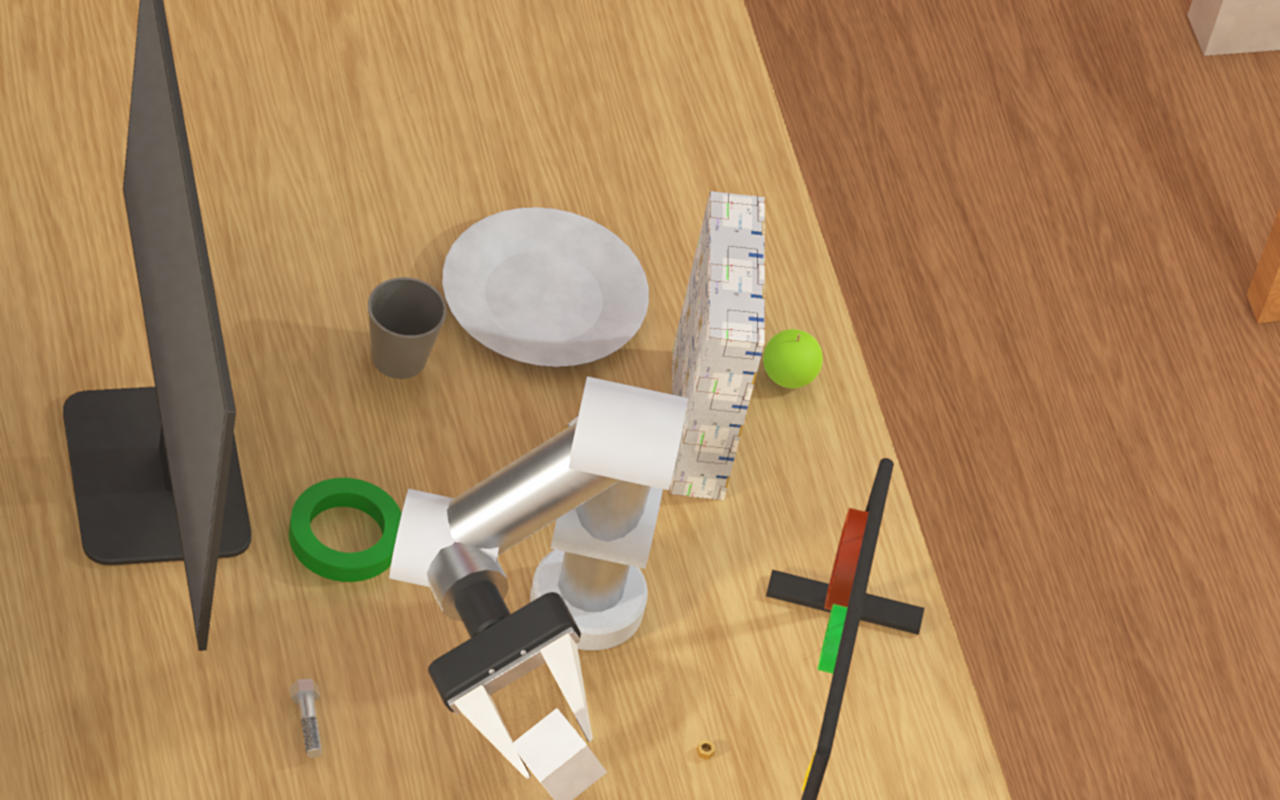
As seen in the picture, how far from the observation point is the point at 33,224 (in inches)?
192.71

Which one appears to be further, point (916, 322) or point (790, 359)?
point (916, 322)

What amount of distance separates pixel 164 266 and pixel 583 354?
0.540m

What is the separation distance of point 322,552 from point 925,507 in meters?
1.242

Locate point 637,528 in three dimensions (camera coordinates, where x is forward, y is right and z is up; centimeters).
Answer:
(452.6, -0.2, -12.5)

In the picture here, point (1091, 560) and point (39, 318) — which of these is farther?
point (1091, 560)

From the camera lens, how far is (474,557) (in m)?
4.337

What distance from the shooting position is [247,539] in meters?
4.662

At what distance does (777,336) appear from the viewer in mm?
4880

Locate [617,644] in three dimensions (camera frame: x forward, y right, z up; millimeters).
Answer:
(4651, -22, -244)

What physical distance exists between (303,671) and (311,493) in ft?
0.674

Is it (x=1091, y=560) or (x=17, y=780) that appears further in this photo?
(x=1091, y=560)

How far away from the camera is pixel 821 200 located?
19.661 feet

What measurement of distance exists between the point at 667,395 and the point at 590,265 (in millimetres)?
701

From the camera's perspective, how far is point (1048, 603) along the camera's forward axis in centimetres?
562.9

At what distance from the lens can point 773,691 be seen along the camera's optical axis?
183.05 inches

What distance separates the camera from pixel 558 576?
4657 mm

